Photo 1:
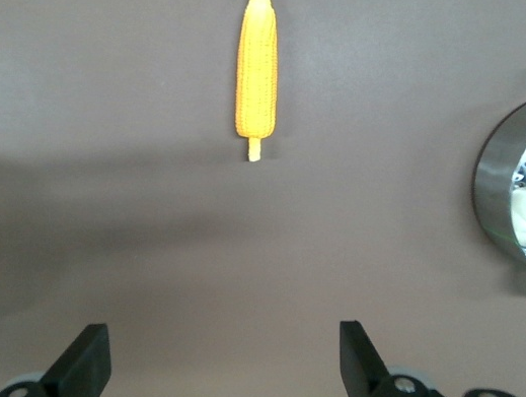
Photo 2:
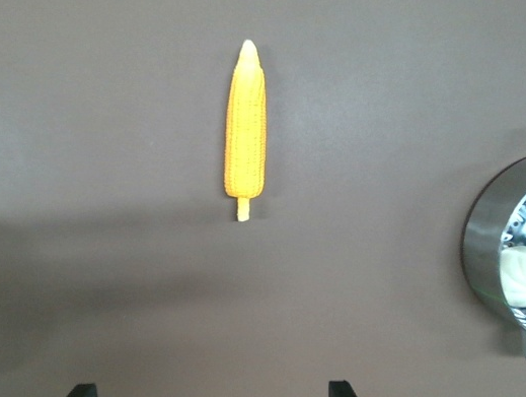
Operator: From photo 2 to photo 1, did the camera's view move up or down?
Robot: down
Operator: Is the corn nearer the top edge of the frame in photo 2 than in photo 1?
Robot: no
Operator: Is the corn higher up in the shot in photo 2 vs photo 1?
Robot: no
